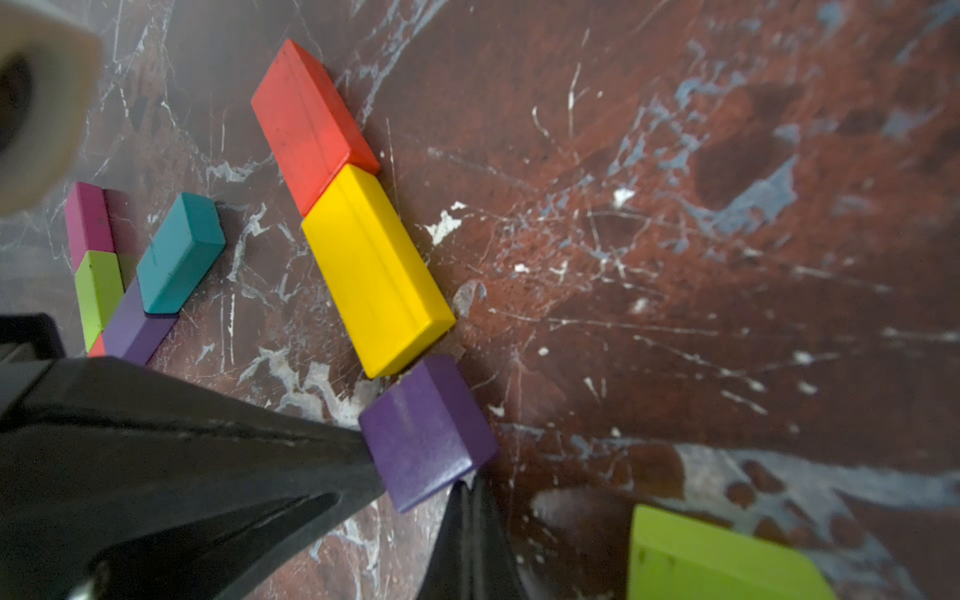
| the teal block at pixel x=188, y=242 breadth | 3.2 cm |
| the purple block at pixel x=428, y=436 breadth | 3.3 cm |
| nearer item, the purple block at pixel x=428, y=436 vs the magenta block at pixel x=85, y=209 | the purple block |
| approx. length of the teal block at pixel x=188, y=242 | 6.5 cm |
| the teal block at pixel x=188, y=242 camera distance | 15.8 cm |
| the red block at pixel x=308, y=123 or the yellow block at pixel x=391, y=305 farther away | the red block |
